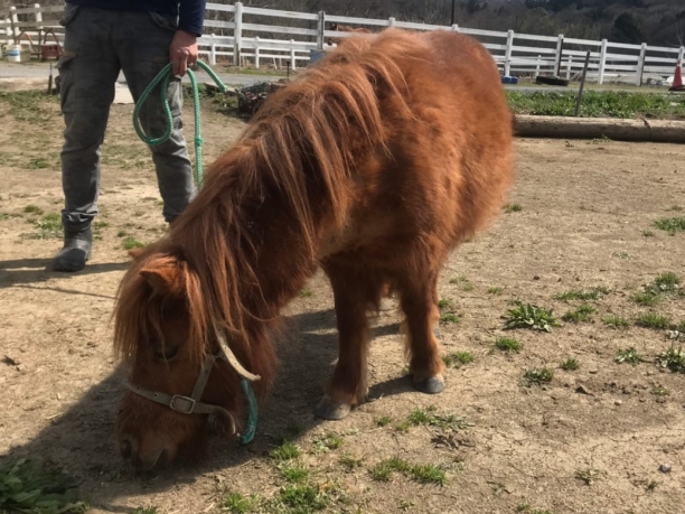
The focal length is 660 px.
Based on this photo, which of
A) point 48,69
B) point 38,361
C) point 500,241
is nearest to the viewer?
point 38,361

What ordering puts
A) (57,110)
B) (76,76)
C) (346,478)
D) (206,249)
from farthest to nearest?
1. (57,110)
2. (76,76)
3. (346,478)
4. (206,249)

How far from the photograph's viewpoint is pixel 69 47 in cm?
375

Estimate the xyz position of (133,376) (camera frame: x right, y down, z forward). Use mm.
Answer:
(-676, 388, 2130)

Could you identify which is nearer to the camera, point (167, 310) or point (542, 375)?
point (167, 310)

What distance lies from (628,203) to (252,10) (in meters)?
13.7

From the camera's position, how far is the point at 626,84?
25.9 m

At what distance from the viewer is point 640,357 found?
3216mm

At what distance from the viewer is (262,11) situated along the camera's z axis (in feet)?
59.5

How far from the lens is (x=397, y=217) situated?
249cm

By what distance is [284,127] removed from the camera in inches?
87.5

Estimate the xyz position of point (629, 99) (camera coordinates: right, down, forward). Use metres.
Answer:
(5.43, -2.98, 12.41)

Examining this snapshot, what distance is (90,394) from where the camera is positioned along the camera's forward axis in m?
2.80

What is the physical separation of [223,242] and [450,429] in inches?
50.1

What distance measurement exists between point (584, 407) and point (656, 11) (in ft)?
270

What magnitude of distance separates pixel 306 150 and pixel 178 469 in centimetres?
121

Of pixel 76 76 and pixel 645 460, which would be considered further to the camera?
pixel 76 76

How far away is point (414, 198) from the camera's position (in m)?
2.48

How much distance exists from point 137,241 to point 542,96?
10.6 metres

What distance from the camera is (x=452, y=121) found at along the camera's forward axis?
9.24 ft

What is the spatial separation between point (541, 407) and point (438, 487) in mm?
757

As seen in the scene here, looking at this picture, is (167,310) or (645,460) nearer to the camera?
(167,310)

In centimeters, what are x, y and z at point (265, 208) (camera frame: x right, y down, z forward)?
(-25, -16, 213)
